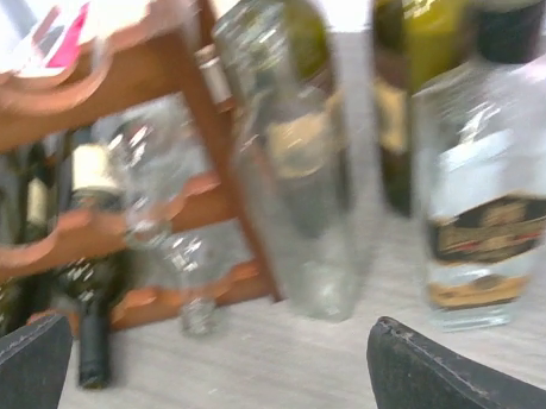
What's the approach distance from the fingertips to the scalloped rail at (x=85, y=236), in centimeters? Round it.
16 cm.
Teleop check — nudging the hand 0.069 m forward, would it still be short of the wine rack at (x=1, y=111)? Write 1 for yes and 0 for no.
1
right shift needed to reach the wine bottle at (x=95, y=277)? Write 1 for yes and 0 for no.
0
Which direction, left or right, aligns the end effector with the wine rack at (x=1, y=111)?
Left.
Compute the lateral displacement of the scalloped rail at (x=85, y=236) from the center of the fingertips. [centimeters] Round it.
Left: 9 cm.
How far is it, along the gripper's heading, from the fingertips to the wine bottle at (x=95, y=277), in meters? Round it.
0.20 m.
